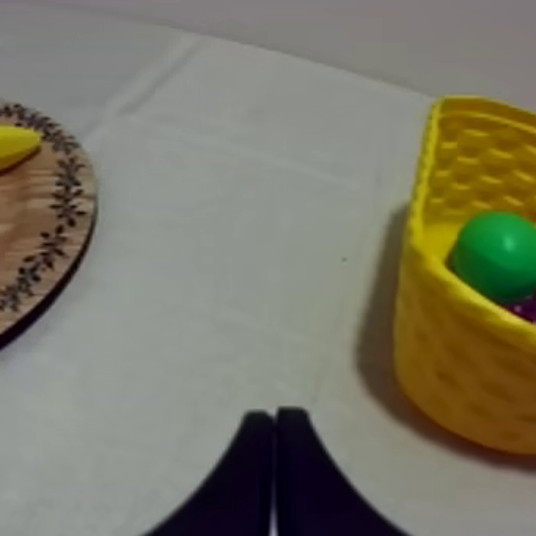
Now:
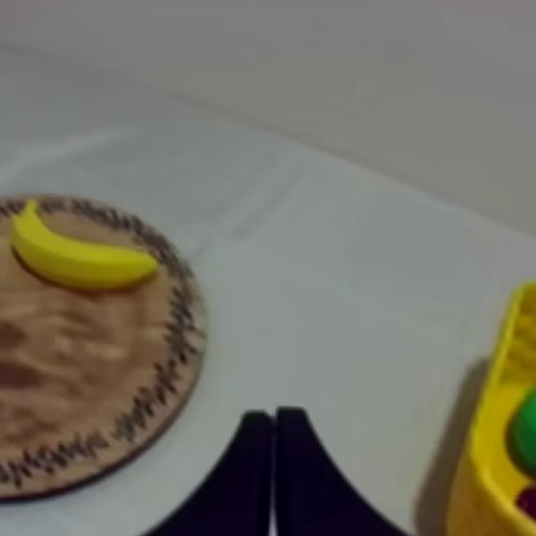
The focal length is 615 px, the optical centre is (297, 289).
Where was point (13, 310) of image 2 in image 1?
out of view
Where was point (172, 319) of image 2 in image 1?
[58, 189]
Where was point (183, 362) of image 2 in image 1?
[71, 226]
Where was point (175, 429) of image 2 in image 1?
[67, 297]
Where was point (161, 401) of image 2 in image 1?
[48, 266]
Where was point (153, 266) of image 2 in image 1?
[35, 141]
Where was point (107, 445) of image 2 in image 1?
out of view
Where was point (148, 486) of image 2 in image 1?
[39, 360]
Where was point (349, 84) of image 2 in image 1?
out of view
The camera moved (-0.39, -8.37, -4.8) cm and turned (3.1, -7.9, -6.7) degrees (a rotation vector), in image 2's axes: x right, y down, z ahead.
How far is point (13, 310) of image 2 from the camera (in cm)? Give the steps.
In image 1: out of view, so can't triangulate
Estimated depth ≈ 44.3 cm
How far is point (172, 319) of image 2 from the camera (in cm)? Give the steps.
In image 1: (58, 189)
Lens distortion: too large to triangulate
Estimated depth ≈ 45.6 cm
